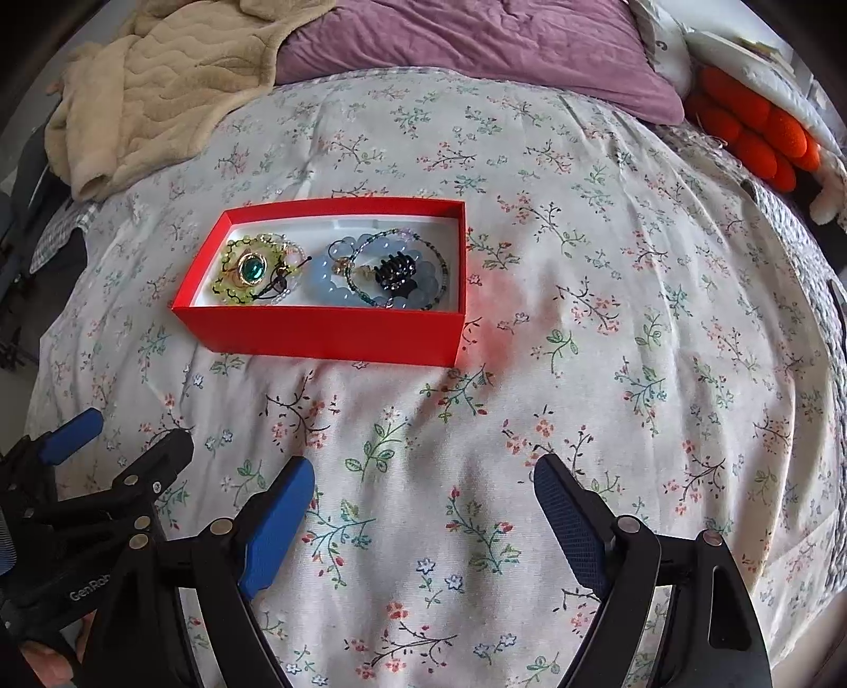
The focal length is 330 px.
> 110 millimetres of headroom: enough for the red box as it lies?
yes
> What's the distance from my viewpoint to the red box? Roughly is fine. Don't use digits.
one hundred seventy-two millimetres
